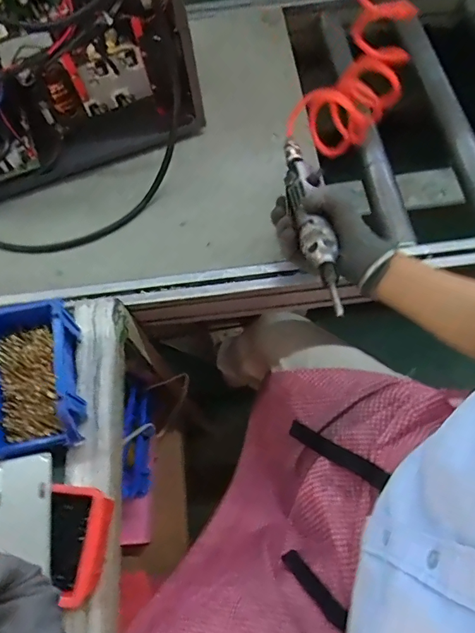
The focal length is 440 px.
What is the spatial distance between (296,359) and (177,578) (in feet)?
1.239

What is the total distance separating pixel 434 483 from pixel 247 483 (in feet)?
1.837

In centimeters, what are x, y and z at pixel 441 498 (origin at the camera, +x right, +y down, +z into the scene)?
(13.8, 12.3, 29.7)

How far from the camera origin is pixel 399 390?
2.022 ft

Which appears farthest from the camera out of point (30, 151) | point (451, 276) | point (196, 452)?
point (196, 452)

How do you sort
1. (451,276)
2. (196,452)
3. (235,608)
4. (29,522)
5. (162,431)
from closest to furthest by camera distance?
(29,522)
(451,276)
(235,608)
(162,431)
(196,452)

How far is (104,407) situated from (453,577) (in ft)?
1.277

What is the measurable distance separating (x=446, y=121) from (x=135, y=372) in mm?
806

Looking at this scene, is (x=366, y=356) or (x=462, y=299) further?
(x=366, y=356)

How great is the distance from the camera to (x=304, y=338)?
773 mm

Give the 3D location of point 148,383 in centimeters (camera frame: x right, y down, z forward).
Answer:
(-16.9, 12.7, 83.0)

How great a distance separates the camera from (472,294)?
455mm

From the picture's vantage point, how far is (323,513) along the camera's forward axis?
22.78 inches

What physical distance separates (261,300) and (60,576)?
401 millimetres

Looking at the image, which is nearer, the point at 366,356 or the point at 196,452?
the point at 366,356

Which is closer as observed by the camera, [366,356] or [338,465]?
[338,465]

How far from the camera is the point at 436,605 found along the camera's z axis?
253mm

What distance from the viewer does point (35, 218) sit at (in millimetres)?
700

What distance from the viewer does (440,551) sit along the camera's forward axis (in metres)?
0.273

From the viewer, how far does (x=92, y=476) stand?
1.586ft

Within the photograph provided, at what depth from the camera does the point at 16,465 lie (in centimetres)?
44.4

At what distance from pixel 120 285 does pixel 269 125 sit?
42.8 cm

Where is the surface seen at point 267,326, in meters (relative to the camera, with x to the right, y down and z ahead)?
(0.054, 0.019, 0.783)
